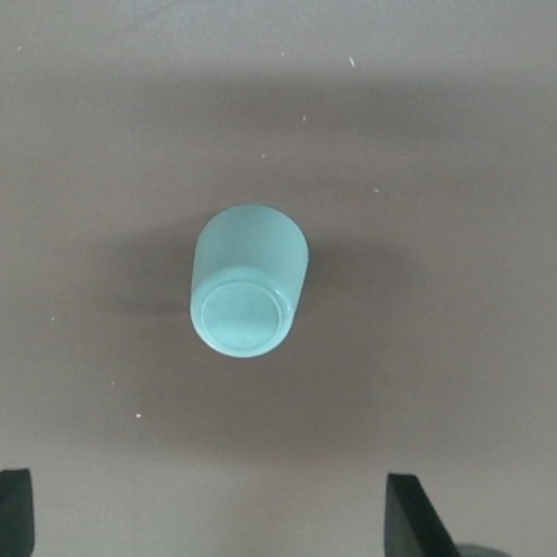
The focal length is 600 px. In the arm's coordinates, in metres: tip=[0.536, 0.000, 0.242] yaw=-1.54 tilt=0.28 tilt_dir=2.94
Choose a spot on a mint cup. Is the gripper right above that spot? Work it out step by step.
Mint cup: at (252, 251)
Spot straight below the gripper: (252, 255)
Gap right in the picture ≈ 0.000 m
Gap up in the picture ≈ -0.002 m
Picture right, in the arm's axes = (cos(yaw), sin(yaw)) = (cos(-1.54), sin(-1.54)) = (0.031, -1.000)
Picture up, in the arm's axes = (-sin(yaw), cos(yaw)) = (1.000, 0.031)
Move = gap right * picture right + gap up * picture up = 0.000 * (0.031, -1.000) + (-0.002) * (1.000, 0.031) = (-0.002, 0.000) m
New position = tip + move = (0.536, 0.000) + (-0.002, 0.000) = (0.534, 0.000) m
Length of the move = sqrt((-0.002)^2 + 0.000^2) = 0.002 m
Lined up (within 0.02 m)? 0.002 < 0.02, so yes
